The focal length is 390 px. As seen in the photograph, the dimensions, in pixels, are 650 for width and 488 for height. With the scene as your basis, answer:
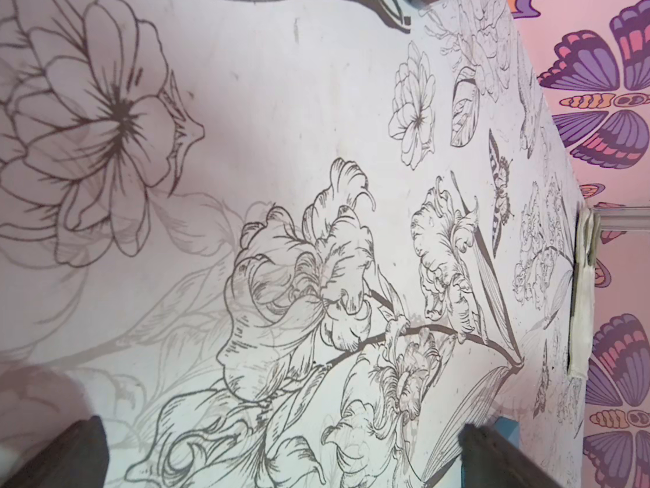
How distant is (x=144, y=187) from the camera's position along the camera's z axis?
0.325ft

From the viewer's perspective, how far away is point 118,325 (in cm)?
9.6

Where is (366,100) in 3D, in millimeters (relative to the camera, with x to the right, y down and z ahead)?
(18, -63, 181)

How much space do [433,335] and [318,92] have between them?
0.16m

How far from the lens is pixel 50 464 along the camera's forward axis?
7.4cm

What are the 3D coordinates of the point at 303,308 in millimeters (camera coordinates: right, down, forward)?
(-9, 23, 152)

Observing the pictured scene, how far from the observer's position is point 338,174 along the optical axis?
0.545ft

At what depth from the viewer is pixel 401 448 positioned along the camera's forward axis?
22.2cm

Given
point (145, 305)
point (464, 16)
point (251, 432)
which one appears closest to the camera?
point (145, 305)

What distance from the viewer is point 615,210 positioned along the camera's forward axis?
0.83m

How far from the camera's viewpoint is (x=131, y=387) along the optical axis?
0.10m

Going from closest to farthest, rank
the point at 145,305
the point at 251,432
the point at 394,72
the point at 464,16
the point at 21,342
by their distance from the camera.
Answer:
the point at 21,342 < the point at 145,305 < the point at 251,432 < the point at 394,72 < the point at 464,16

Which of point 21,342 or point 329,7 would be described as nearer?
point 21,342

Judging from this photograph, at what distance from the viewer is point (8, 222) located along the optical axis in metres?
0.08

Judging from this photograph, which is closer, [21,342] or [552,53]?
[21,342]

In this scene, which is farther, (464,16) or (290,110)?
(464,16)

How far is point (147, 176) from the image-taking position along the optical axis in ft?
0.33

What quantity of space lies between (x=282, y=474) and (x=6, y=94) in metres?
0.14

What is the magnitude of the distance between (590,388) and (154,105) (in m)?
0.95

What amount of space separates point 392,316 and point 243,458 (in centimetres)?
10.3

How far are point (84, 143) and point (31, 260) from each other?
0.091 feet

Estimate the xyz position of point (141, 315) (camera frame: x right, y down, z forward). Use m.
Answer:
(-0.049, 0.017, 0.101)

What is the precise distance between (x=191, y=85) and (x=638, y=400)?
0.95 metres
